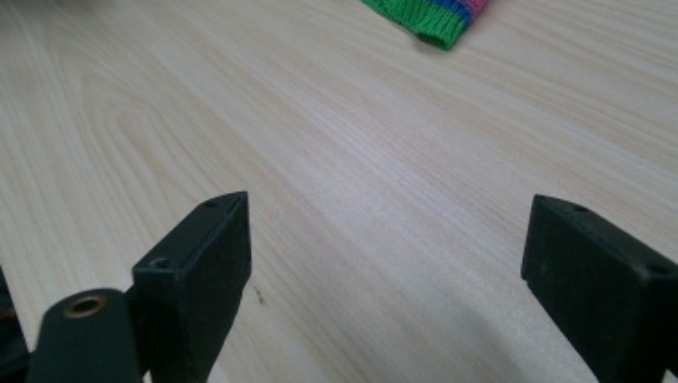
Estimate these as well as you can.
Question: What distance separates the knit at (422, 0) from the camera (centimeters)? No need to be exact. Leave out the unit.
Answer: 20

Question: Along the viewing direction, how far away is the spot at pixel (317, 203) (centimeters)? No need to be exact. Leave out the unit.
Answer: 16

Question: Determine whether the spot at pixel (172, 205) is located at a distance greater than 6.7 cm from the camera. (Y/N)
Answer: Y

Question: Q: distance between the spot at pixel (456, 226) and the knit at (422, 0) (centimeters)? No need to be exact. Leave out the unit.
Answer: 13

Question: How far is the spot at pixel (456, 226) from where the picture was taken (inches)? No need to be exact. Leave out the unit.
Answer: 6

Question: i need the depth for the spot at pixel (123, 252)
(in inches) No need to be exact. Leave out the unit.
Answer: 6

